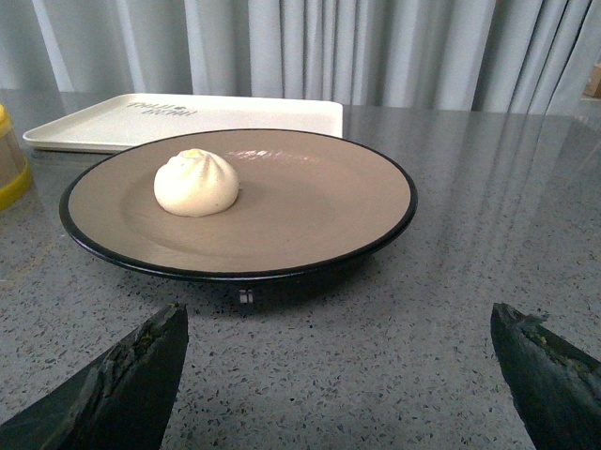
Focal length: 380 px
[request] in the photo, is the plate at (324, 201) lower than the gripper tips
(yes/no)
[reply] no
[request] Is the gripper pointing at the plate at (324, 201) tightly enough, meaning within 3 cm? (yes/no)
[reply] no
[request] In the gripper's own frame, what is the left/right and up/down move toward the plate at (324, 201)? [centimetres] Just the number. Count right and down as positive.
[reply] [0.9, 5.2]
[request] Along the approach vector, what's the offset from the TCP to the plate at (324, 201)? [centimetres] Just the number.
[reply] 17.8
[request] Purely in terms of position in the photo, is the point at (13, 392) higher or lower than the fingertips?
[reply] lower
